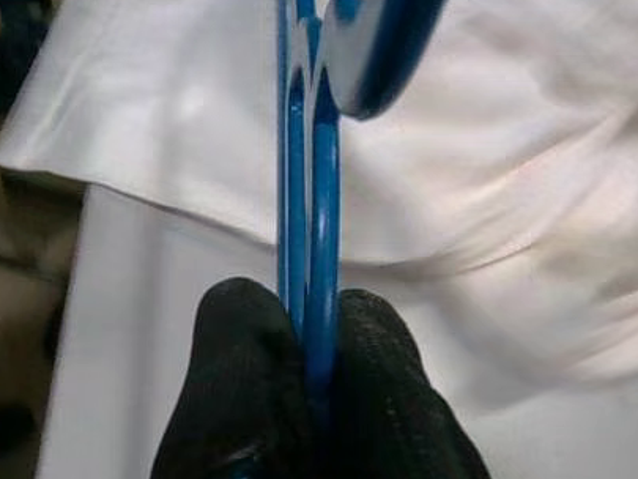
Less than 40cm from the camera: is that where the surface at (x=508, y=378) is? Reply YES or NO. YES
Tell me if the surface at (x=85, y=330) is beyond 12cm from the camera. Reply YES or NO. YES
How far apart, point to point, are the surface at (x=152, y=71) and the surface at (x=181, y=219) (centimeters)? My estimate is 7.1cm.
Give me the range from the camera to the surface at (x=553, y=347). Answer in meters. Roughly 0.240m from the viewpoint.
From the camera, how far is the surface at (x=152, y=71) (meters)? Estimated at 0.255m.
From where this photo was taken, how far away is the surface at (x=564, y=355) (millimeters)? Depth: 240mm.
